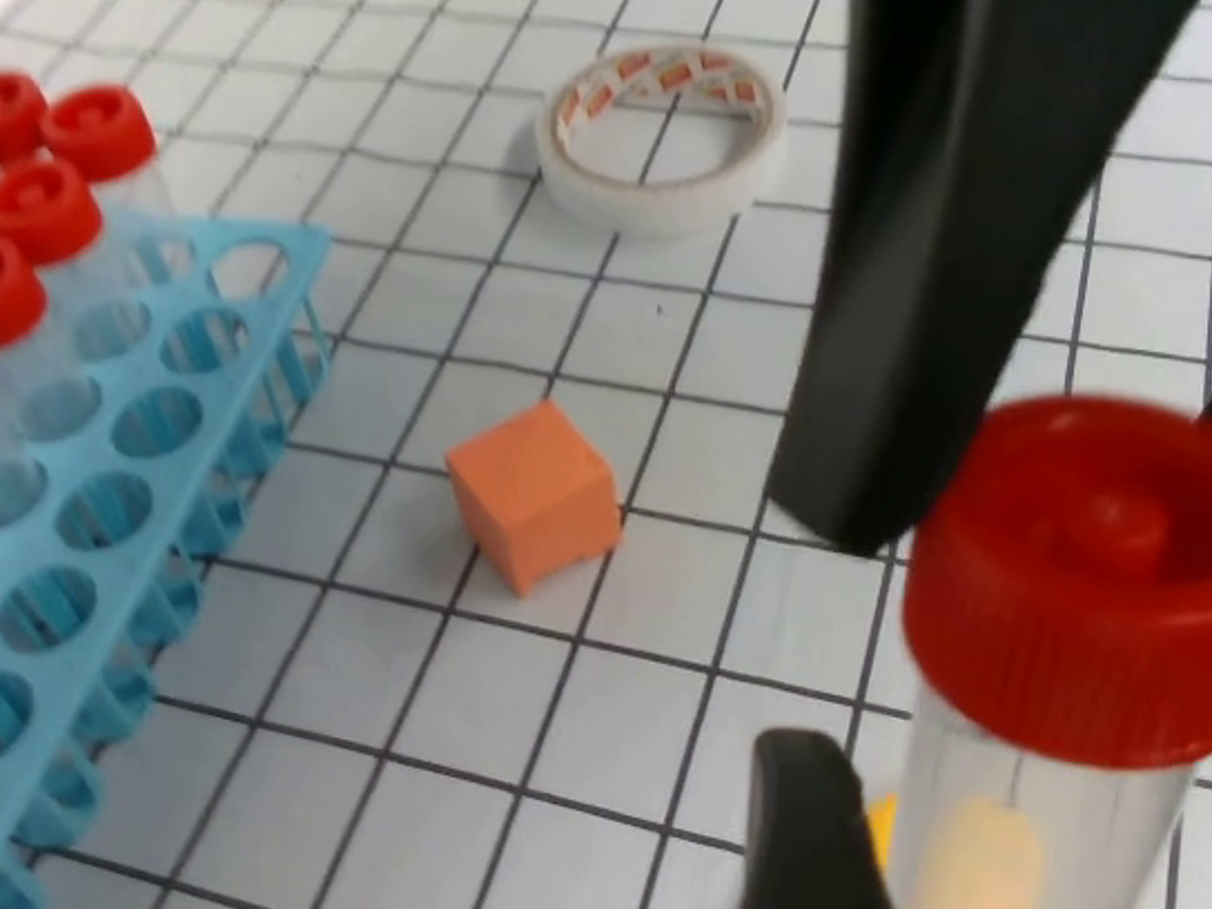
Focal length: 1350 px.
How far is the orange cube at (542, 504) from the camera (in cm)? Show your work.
Real size ≈ 4.6 cm
Endpoints: (500, 424), (574, 564)
Apparent size = sqrt((574 - 500)^2 + (564 - 424)^2) = 158 px
Distance from the camera = focal length * real size / apparent size = 1350 * 4.6 / 158 = 39.3 cm
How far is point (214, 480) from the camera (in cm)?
40.8
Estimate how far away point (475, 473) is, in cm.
38.0
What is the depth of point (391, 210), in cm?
51.6
